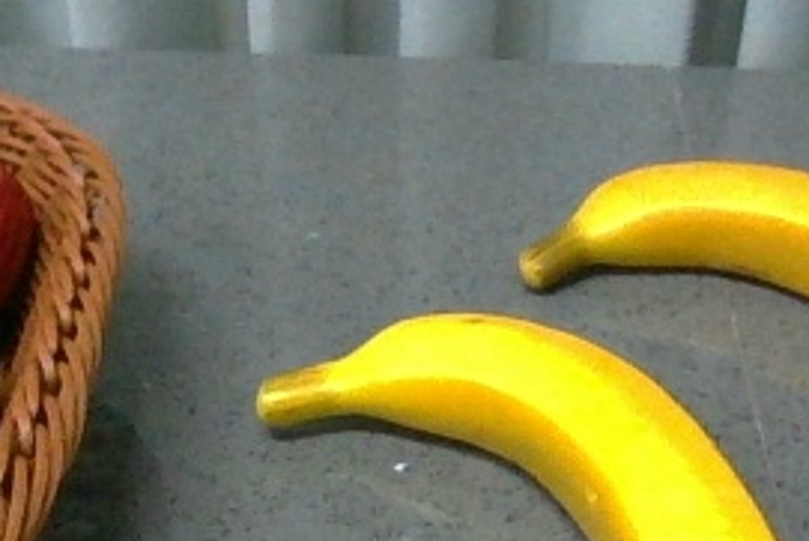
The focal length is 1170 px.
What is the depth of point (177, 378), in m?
0.389
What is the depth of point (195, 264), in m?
0.452
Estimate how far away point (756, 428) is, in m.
0.363
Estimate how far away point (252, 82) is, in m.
0.612
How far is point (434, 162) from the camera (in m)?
0.524
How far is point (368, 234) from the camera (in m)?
0.470
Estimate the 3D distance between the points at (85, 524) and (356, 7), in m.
0.446
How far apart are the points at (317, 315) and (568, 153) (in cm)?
17.2
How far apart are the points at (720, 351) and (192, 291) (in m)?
0.191
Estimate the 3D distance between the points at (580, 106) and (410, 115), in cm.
8.5
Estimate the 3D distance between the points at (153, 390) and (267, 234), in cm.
10.9
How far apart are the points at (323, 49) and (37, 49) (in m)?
0.160
